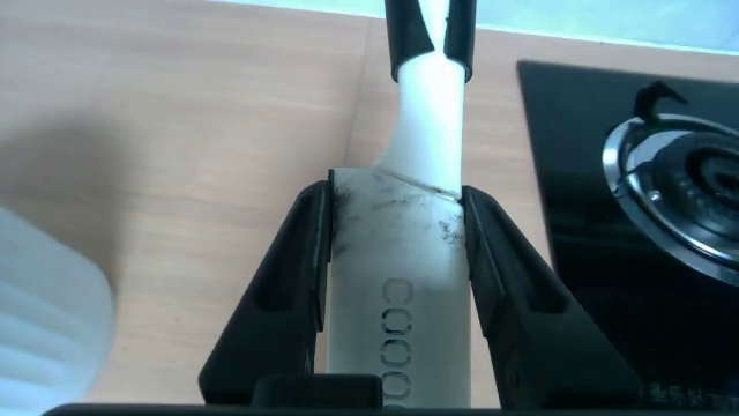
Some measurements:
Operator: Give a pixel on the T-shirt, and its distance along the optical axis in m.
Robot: I can't see the T-shirt here.
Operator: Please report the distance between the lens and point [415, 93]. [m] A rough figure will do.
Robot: The depth is 0.12 metres.
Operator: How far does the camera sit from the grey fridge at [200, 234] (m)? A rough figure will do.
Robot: There isn't a grey fridge in this view.
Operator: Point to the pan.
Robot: I can't tell, because I don't see any pan.
